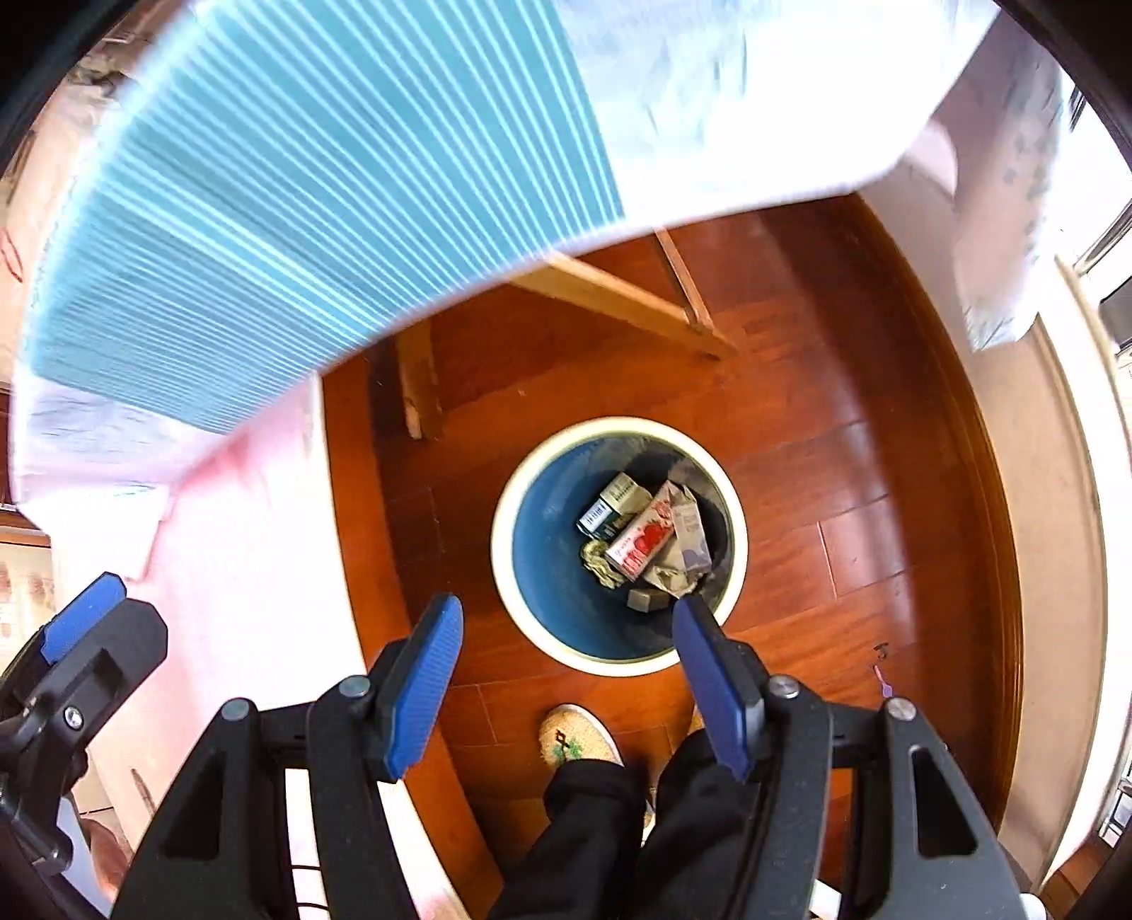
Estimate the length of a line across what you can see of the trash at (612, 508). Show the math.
Real size ≈ 9.6 cm
Endpoints: (586, 535), (637, 484)
Size in pixels = √((637 − 586)² + (535 − 484)²) = 72 px
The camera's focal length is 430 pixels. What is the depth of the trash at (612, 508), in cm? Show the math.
Depth = focal length × real size ÷ size in pixels = 430 × 9.6 ÷ 72 = 57.3 cm
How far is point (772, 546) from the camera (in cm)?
56.5
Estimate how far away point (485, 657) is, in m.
0.667
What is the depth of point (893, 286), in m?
0.522
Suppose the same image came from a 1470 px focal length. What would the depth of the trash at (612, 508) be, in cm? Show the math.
Depth = focal length × real size ÷ size in pixels = 1470 × 9.6 ÷ 72 = 196.0 cm
